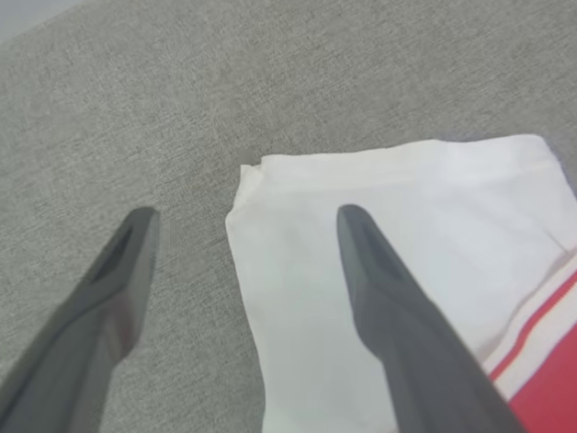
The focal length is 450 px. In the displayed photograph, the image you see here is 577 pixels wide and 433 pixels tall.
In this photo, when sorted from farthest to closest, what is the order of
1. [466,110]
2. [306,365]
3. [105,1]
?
[105,1] → [466,110] → [306,365]

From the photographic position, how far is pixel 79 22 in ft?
0.77

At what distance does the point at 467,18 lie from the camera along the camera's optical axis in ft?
0.71

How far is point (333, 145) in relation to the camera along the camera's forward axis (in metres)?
0.21

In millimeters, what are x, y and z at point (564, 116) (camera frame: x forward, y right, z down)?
(205, 124, -45)

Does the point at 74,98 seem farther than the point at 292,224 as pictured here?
Yes

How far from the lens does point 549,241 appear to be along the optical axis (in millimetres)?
188

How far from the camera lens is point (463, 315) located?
18.4 cm

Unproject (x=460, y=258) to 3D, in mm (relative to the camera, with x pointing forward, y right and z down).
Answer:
(187, 69, 17)

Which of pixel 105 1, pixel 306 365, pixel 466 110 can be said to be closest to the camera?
pixel 306 365

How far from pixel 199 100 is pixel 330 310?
0.12 meters

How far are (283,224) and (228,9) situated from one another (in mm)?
121

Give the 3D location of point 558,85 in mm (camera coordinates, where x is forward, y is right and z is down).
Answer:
(208, 123, -60)

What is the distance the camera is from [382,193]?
193 millimetres

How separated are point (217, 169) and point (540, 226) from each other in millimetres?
139

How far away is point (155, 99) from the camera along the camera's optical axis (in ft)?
0.72

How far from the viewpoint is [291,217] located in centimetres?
19.2

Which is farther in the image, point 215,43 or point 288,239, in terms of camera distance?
point 215,43

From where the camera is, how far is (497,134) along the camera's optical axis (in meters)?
0.20

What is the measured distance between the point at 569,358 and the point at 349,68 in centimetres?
15.3

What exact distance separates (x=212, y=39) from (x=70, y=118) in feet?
0.27

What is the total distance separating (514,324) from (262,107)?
14.1 cm
